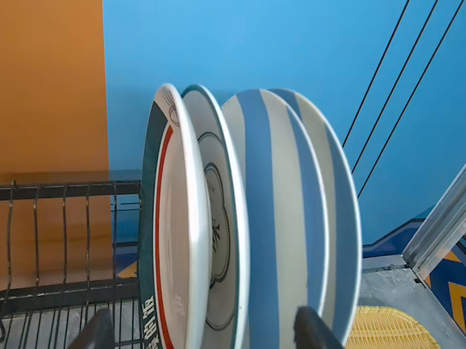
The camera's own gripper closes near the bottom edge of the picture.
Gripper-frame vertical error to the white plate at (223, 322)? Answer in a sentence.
Move 6.7 centimeters down.
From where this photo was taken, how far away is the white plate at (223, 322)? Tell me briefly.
Looks like 16.9 centimeters.
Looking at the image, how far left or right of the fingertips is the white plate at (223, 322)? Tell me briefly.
0.8 centimeters to the right or so.
